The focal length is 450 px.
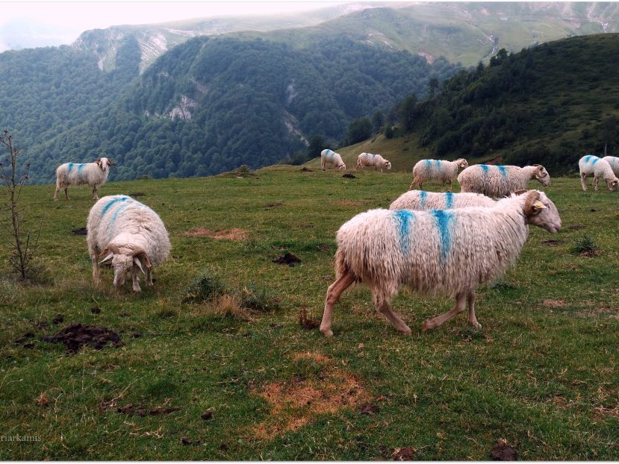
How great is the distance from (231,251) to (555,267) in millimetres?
9472

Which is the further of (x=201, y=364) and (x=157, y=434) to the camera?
(x=201, y=364)

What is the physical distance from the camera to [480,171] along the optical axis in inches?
861

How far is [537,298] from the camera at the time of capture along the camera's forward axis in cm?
995

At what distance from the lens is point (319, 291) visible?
35.4ft

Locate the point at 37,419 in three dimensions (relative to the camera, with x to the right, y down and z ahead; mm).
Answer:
(-3169, 2197, 5500)

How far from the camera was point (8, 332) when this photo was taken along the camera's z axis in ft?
25.2

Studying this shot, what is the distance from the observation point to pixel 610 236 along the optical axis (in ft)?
48.8

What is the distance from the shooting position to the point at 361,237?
785 cm

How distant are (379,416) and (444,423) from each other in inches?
30.2

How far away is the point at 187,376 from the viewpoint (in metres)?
6.54

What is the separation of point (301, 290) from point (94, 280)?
4.88 m

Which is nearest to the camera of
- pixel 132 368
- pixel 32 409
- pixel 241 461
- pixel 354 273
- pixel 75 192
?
pixel 241 461

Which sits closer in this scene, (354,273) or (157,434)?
(157,434)

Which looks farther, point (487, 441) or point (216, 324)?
point (216, 324)

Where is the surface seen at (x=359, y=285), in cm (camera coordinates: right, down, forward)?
(94, 100, 845)

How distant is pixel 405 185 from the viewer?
3024 cm

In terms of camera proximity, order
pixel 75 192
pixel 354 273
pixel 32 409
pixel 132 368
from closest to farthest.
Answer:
pixel 32 409
pixel 132 368
pixel 354 273
pixel 75 192

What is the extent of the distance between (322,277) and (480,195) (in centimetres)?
630

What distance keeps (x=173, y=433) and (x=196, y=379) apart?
1185 millimetres

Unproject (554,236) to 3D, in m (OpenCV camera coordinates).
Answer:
(8.60, 0.15, 15.53)

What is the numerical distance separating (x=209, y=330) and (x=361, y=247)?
3.13 metres

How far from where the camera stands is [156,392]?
6126 millimetres
